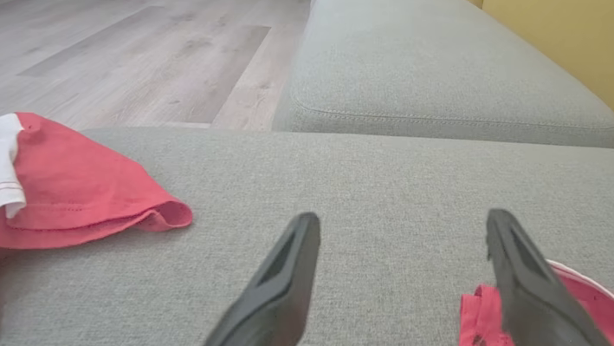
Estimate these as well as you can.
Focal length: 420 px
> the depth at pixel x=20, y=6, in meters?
Maybe 2.577m.
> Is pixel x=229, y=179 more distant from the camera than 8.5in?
Yep.
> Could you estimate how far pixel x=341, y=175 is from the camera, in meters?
It's roughly 0.362m from the lens.
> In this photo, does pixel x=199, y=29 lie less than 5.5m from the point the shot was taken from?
Yep.
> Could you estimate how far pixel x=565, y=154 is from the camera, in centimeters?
Looks like 40.2cm.
